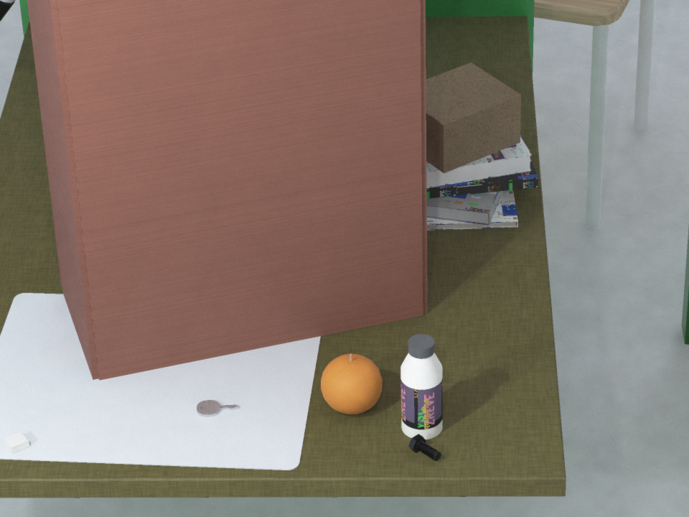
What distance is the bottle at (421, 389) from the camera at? 2.59 meters.
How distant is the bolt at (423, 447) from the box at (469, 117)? 0.54 meters.
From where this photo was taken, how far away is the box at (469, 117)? 2.95 meters.
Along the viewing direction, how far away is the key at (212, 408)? 2.68 meters.
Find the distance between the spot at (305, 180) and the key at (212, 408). 0.29 meters.
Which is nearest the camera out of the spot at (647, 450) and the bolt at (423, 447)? The bolt at (423, 447).
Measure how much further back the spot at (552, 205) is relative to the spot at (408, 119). 1.62 meters.
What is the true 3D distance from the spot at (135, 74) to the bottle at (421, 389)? 0.48 meters.
